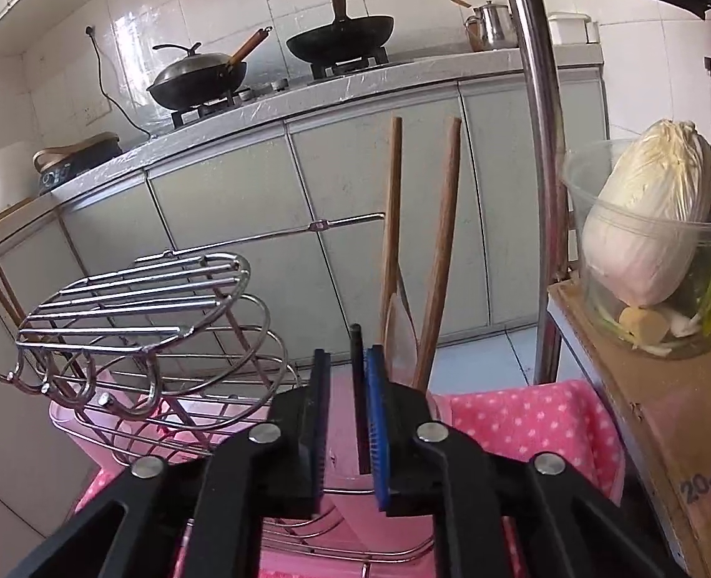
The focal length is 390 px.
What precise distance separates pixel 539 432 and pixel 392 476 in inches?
10.70

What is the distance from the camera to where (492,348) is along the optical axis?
107.1 centimetres

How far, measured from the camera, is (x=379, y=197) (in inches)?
34.55

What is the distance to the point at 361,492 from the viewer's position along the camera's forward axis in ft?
0.453

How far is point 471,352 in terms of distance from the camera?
1.083 m

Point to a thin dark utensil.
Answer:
[359,398]

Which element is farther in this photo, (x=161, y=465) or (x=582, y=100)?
(x=582, y=100)

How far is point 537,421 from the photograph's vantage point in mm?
294

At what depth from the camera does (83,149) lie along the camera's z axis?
895mm

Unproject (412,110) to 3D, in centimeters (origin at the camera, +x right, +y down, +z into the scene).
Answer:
(12.7, -38.8, 76.8)

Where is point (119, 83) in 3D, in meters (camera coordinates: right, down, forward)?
(-0.979, -0.832, 1.200)

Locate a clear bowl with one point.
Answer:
[670,248]

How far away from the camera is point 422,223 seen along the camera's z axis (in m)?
0.908

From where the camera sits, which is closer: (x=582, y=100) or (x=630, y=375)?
(x=630, y=375)

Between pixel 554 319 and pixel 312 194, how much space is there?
622 mm

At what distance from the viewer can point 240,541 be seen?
0.167 ft

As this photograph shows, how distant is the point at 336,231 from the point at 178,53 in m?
1.011

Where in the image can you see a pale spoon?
[399,336]

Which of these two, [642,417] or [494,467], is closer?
[494,467]

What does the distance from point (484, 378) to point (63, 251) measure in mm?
1291
